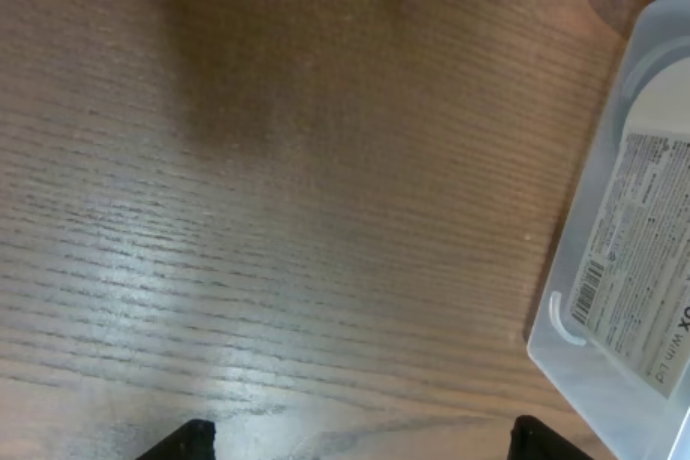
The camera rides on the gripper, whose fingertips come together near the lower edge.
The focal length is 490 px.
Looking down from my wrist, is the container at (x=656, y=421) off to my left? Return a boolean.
False
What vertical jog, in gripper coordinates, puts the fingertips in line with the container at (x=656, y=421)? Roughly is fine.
3 centimeters down.
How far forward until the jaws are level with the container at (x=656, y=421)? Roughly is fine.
4 centimeters.
